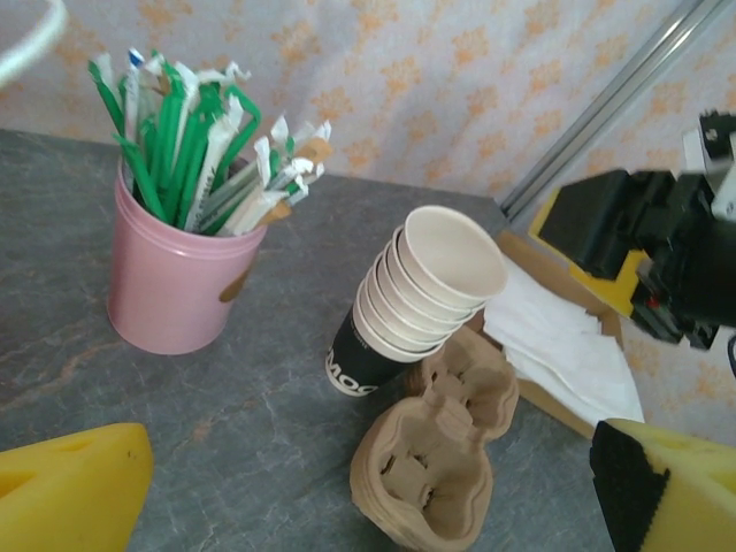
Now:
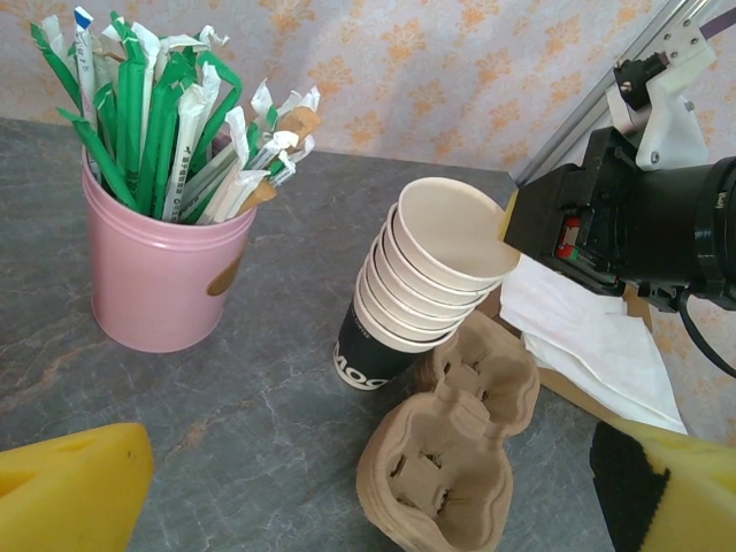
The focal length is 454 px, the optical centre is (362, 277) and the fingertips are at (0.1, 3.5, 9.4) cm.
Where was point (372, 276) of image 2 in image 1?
[374, 291]
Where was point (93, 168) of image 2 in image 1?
[128, 183]
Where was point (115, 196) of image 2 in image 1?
[147, 208]
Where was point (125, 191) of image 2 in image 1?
[158, 204]
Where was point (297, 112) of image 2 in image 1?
[312, 142]
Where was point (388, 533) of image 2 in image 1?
[378, 523]
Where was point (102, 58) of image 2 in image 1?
[144, 89]
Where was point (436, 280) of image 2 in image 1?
[435, 297]
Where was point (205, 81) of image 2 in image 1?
[230, 110]
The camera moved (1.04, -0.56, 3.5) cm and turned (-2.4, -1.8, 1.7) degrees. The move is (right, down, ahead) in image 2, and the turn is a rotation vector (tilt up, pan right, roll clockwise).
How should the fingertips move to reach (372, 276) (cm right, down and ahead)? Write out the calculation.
Match in image 1: (374, 291)
Lens distortion: small, but the shift is too small to rely on once the turn is undone
Depth ≈ 32.4 cm
Right of the camera = (x - centre x) · depth / focal length = (372 - 362) · 32.4 / 454 = 0.7 cm
Down from the camera = (y - centre y) · depth / focal length = (276 - 277) · 32.4 / 454 = -0.1 cm
Offset = (right, down, depth) - fingertips = (0.7, -0.1, 32.4) - (0.1, 3.5, 9.4) = (0.6, -3.6, 23.0) cm
Would closing now pinch that exact spot? no
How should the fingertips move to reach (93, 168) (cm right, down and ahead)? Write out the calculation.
Match in image 1: (128, 183)
Lens distortion: small
Without the rotation = (128, 183) rotated by (2.4, 1.8, -1.7) degrees = (141, 171)
Parallax in x = 141 - 93 = 48 px
Pixels from centre = 141 - 362 = -221 px
Depth = (focal length · move right - pixels from centre · move ahead) / parallax = (454 · 1.04 - (-221) · 3.5) / 48 = (472.16 - (-773.5)) / 48 = 1245.66 / 48 = 26.0 cm
Right of the camera ≈ -15.6 cm
Down from the camera ≈ -6.3 cm
Offset = (right, down, depth) - fingertips = (-15.6, -6.3, 26.0) - (0.1, 3.5, 9.4) = (-15.7, -9.8, 16.6) cm
Would closing now pinch that exact spot? no
